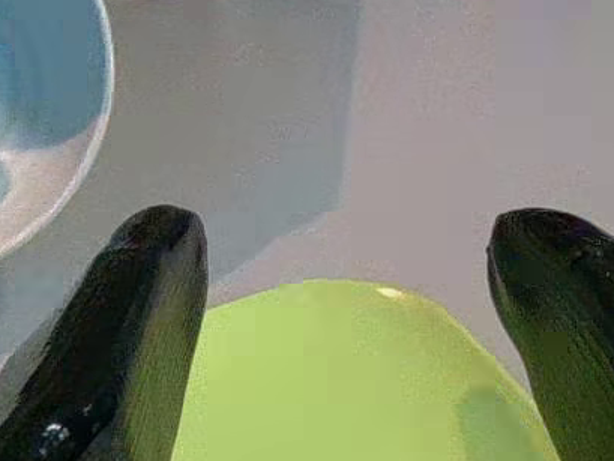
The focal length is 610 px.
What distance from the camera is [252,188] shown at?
34.6 cm

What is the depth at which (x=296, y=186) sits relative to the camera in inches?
13.56

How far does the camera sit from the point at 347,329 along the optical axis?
0.245 meters

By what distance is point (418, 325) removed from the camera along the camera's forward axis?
241mm

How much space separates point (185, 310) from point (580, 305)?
0.053m

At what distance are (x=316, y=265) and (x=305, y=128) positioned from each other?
0.131 metres

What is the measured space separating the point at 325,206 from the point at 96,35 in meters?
0.150

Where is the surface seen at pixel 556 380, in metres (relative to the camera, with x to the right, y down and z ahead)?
(0.034, 0.020, 0.085)

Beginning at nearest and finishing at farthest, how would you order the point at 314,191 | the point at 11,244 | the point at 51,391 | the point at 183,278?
the point at 51,391 < the point at 183,278 < the point at 11,244 < the point at 314,191

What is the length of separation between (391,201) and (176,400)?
25.1 cm

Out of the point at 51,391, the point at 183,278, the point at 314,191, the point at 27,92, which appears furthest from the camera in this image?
the point at 314,191

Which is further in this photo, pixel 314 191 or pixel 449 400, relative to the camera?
pixel 314 191

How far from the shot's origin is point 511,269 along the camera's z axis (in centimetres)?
9.7

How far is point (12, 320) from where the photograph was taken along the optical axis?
0.280m

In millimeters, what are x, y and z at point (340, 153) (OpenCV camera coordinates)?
(20, -47, 367)

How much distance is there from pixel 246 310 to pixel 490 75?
0.270 metres

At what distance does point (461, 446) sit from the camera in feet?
0.673

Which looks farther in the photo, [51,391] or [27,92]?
[27,92]

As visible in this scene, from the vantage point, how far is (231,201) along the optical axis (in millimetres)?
337

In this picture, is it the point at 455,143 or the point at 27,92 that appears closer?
the point at 27,92

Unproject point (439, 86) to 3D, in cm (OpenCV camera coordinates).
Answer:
(9.2, -10.1, 42.2)

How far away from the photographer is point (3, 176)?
244 mm

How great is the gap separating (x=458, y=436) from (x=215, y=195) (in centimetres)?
19.1
